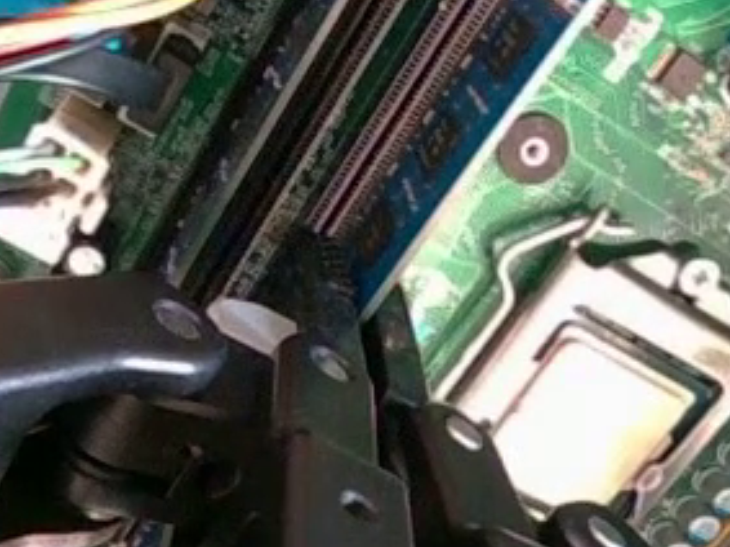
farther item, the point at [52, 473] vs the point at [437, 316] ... the point at [437, 316]
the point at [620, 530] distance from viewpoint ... 12.7 centimetres
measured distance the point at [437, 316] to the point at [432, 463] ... 6.8 centimetres
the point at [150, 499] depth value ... 11.2 centimetres
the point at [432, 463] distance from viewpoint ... 12.1 centimetres
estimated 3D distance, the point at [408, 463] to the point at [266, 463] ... 2.6 centimetres
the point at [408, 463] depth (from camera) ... 12.4 centimetres
